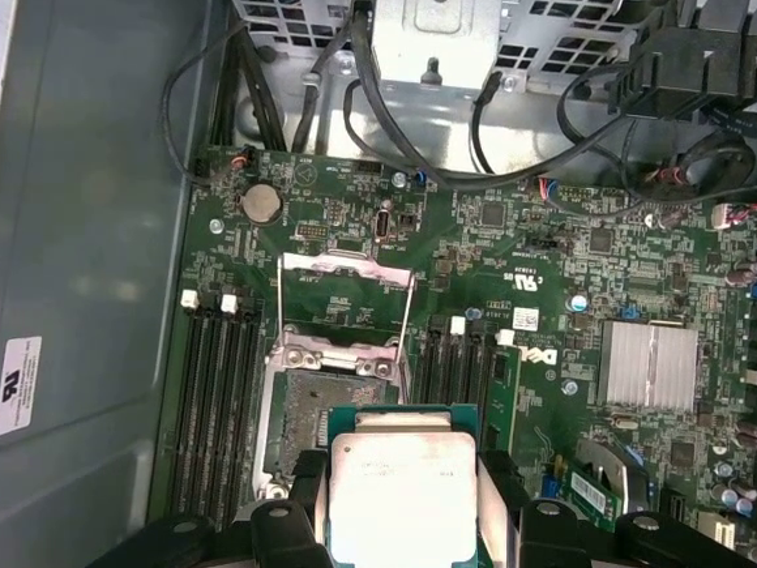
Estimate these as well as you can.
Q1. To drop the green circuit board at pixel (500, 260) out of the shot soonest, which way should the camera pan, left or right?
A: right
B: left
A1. B

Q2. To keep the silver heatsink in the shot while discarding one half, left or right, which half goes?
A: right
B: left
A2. B

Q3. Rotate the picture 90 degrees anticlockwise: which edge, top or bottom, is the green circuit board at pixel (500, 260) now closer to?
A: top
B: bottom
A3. A

